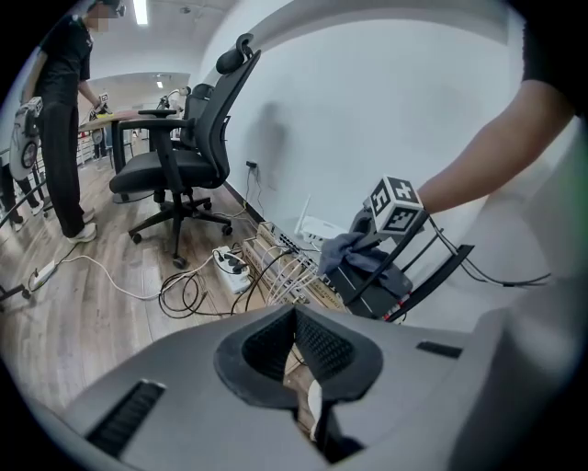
<question>How wide is the power strip at (229,265), so I know how far to open the claw (inches)? A rough figure will do.</question>
<answer>5 in</answer>
<question>Can you tell how far the office chair at (185,157) is from the camera (inches)? A rough figure will do.</question>
<answer>21 in</answer>
<question>Give me the direct distance from the power strip at (229,265) to the office chair at (185,157). (in inches) A rough figure will do.</question>
<answer>23 in</answer>
